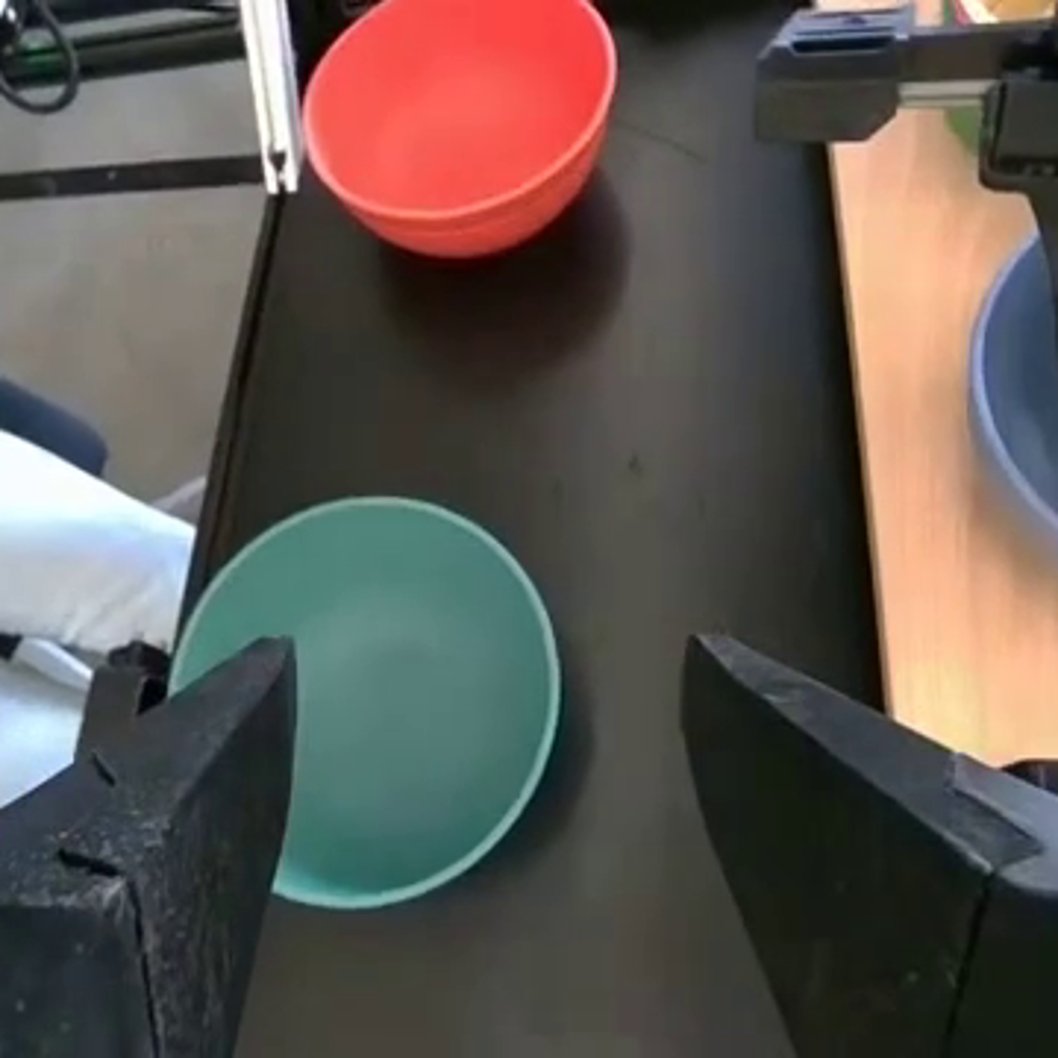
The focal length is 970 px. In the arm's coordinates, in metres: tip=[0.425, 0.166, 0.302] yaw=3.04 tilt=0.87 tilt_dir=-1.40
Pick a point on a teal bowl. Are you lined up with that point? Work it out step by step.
Teal bowl: pixel (368, 692)
Going straight down, the gripper lands at: (683, 915)
Offset right in the image ≈ -0.118 m
Offset up in the image ≈ 0.089 m
Image right, in the arm's axes = (cos(yaw), sin(yaw)) = (cos(3.04), sin(3.04)) = (-0.995, 0.101)
Image up, in the arm's axes = (-sin(yaw), cos(yaw)) = (-0.101, -0.995)
Move = offset right × image right + offset up × image up = -0.118 × (-0.995, 0.101) + 0.089 × (-0.101, -0.995) = (0.108, -0.100) m
Goal = tip + move = (0.425, 0.166) + (0.108, -0.100) = (0.533, 0.066) m
Distance to move = √(0.108² + (-0.100)²) = 0.147 m
Lined up (within 0.02 m)? 0.147 ≥ 0.02, so no
